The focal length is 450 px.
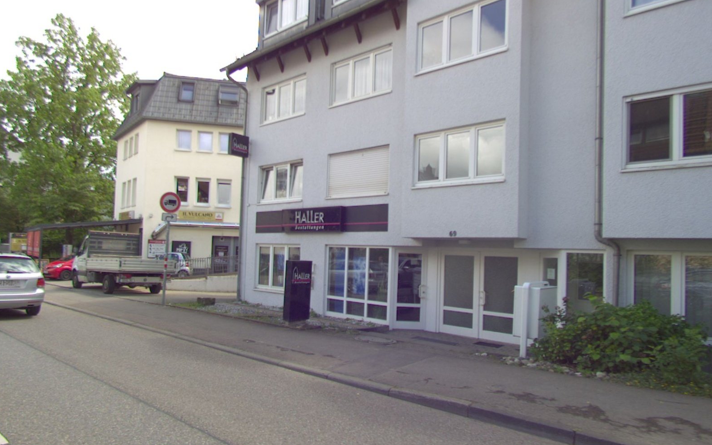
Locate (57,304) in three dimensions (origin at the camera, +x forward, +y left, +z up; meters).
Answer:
(12.83, 8.74, -2.32)

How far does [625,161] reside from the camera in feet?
25.8

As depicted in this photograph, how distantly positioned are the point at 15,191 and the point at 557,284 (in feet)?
131

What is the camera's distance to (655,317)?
6.62 m

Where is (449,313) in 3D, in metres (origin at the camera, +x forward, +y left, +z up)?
(11.64, -2.41, -2.29)

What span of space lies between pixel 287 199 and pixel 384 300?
4696mm

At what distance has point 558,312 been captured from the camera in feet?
26.0

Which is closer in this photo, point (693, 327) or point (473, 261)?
point (693, 327)

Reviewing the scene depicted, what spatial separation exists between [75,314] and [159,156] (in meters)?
17.0

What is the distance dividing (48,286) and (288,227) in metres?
6.41

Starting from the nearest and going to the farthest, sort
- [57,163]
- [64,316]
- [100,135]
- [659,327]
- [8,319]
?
[659,327] < [8,319] < [64,316] < [57,163] < [100,135]

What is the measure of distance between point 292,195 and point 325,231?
7.54ft

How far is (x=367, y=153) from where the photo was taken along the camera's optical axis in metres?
12.2

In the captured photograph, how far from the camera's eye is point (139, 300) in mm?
14296

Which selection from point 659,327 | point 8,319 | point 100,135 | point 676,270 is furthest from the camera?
point 100,135

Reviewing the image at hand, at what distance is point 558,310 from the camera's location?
7913 millimetres

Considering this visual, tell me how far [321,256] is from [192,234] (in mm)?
16413

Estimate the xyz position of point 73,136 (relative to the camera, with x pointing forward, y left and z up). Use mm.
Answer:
(39154, 24988, 7379)

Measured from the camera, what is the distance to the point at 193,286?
63.8 feet

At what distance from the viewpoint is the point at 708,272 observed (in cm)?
773

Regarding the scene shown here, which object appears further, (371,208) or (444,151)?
(371,208)

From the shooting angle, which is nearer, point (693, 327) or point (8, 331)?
point (693, 327)

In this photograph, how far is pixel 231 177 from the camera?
27466 mm
